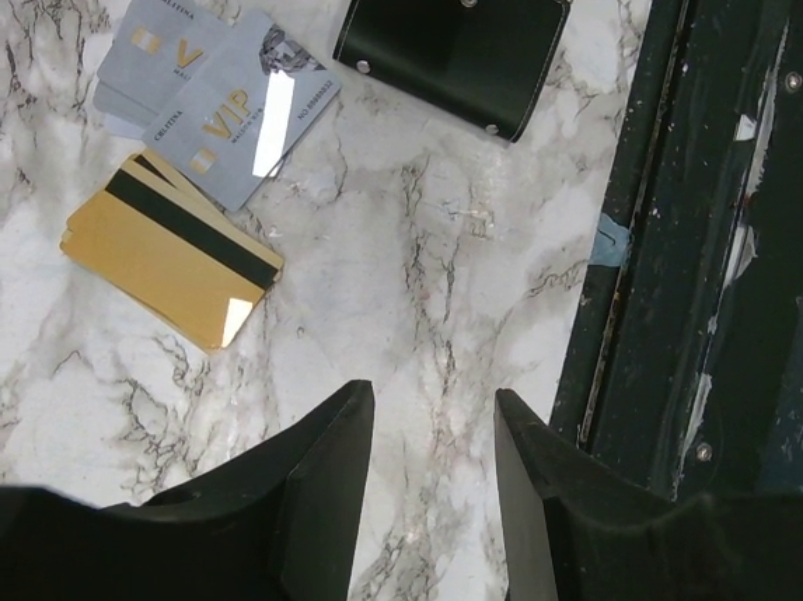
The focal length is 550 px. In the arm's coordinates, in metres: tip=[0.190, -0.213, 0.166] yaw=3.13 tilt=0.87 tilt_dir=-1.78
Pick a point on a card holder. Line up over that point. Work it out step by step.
Card holder: at (471, 53)
Going straight down, the gripper lands at: (378, 362)
Gap right in the image ≈ 0.047 m
Gap up in the image ≈ 0.160 m
Image right, in the arm's axes = (cos(yaw), sin(yaw)) = (cos(3.13), sin(3.13)) = (-1.000, 0.012)
Image up, in the arm's axes = (-sin(yaw), cos(yaw)) = (-0.012, -1.000)
Move = gap right × image right + gap up × image up = 0.047 × (-1.000, 0.012) + 0.160 × (-0.012, -1.000) = (-0.049, -0.159) m
Goal = tip + move = (0.190, -0.213) + (-0.049, -0.159) = (0.141, -0.372) m
Length of the move = √((-0.049)² + (-0.159)²) = 0.166 m
Lined up before the move (within 0.02 m)? 0.166 ≥ 0.02, so no
